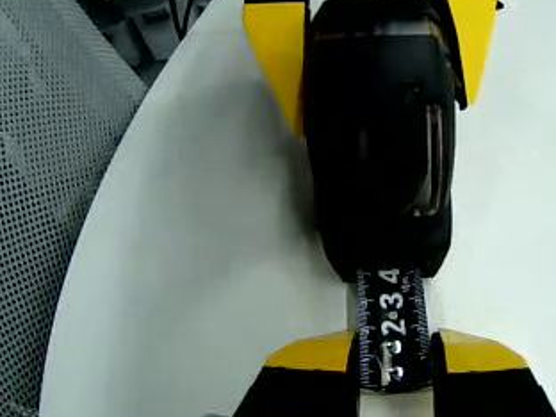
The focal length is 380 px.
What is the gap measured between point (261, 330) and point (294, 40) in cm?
10.5

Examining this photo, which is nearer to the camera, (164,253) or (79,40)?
(164,253)

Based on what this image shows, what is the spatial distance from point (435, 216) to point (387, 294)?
1.28 inches

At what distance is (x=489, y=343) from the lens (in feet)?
0.291

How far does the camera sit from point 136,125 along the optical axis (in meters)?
0.237

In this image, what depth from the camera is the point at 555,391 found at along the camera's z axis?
96 mm

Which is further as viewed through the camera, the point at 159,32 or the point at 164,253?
the point at 159,32

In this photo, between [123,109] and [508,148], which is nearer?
[508,148]

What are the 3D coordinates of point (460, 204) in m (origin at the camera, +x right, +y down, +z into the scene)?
(0.078, -0.001, 0.150)

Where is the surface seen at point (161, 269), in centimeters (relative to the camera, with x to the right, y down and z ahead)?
(-5.5, 2.9, 16.9)

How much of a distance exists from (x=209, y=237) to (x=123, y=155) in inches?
3.66

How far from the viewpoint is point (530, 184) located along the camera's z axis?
144 mm

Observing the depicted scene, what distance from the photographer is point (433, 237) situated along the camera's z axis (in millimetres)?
112

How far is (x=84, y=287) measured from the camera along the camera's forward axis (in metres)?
0.174

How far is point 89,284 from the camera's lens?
17.4 centimetres

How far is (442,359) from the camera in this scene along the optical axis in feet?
0.293

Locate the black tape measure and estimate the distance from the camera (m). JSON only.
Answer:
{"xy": [380, 129], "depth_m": 0.095}

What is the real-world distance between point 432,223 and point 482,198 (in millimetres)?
58
